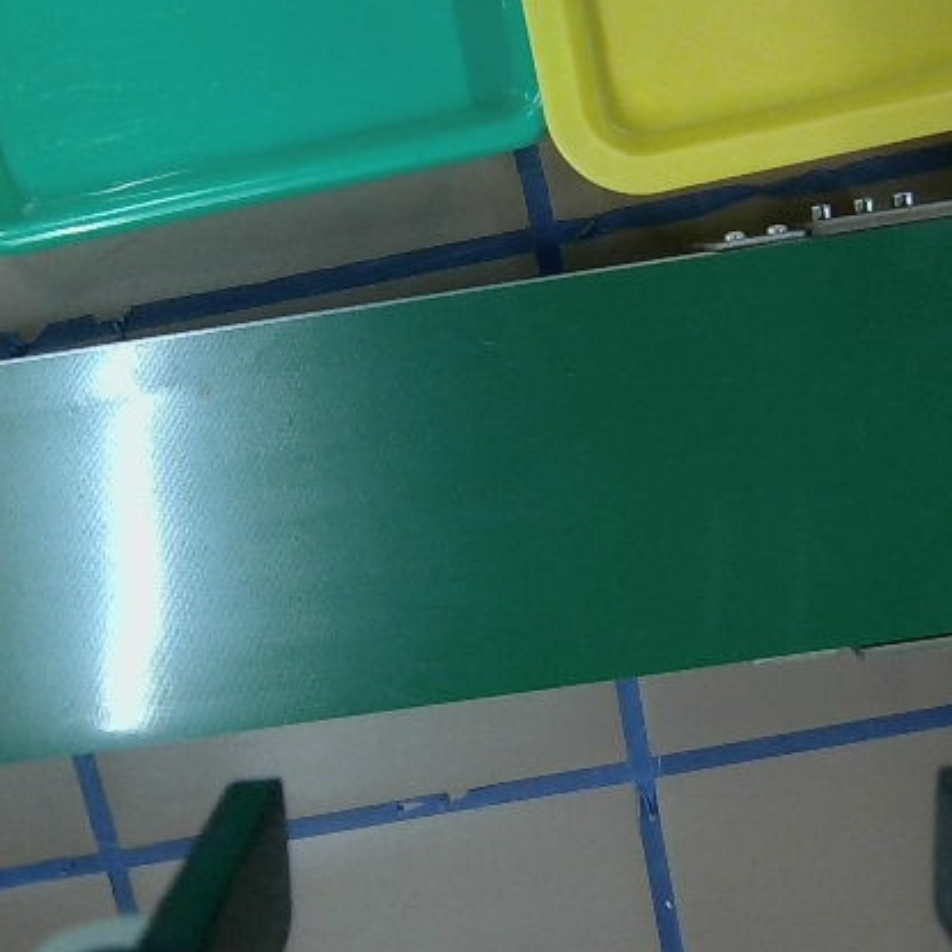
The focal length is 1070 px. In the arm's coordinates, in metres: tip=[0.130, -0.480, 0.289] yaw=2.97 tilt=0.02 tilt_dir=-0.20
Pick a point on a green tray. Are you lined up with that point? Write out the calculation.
Green tray: pixel (136, 44)
Spot straight below the gripper: (571, 504)
Error right in the picture ≈ -0.170 m
Error up in the picture ≈ 0.177 m
Picture right, in the arm's axes = (cos(yaw), sin(yaw)) = (cos(2.97), sin(2.97)) = (-0.985, 0.171)
Picture up, in the arm's axes = (-sin(yaw), cos(yaw)) = (-0.171, -0.985)
Move = error right × picture right + error up × picture up = -0.170 × (-0.985, 0.171) + 0.177 × (-0.171, -0.985) = (0.137, -0.203) m
Target = tip + move = (0.130, -0.480) + (0.137, -0.203) = (0.267, -0.683) m
Length of the move = √(0.137² + (-0.203)²) = 0.245 m
Lined up (within 0.02 m)? 0.245 ≥ 0.02, so no
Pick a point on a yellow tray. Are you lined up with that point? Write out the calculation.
Yellow tray: pixel (737, 17)
Spot straight below the gripper: (571, 504)
Error right in the picture ≈ 0.069 m
Error up in the picture ≈ 0.181 m
Picture right, in the arm's axes = (cos(yaw), sin(yaw)) = (cos(2.97), sin(2.97)) = (-0.985, 0.171)
Picture up, in the arm's axes = (-sin(yaw), cos(yaw)) = (-0.171, -0.985)
Move = error right × picture right + error up × picture up = 0.069 × (-0.985, 0.171) + 0.181 × (-0.171, -0.985) = (-0.099, -0.166) m
Target = tip + move = (0.130, -0.480) + (-0.099, -0.166) = (0.031, -0.646) m
Length of the move = √((-0.099)² + (-0.166)²) = 0.193 m
Lined up (within 0.02 m)? 0.193 ≥ 0.02, so no
